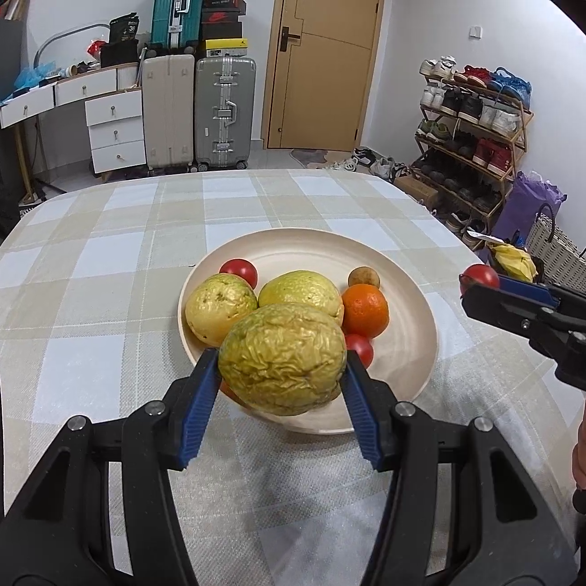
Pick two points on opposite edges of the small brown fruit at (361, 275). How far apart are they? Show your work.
Physical size: about 3.0 cm
Edges: (348, 275), (379, 277)
Apparent size = sqrt((379 - 348)^2 + (277 - 275)^2) = 31 px
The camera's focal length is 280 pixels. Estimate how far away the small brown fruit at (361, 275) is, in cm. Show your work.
Distance from the camera = focal length * physical size / apparent size = 280 * 3.0 / 31 = 27.1 cm
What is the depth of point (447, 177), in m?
1.511
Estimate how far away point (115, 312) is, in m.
0.235
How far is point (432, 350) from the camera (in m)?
0.211
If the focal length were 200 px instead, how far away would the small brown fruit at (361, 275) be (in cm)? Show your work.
Distance from the camera = focal length * physical size / apparent size = 200 * 3.0 / 31 = 19.4 cm
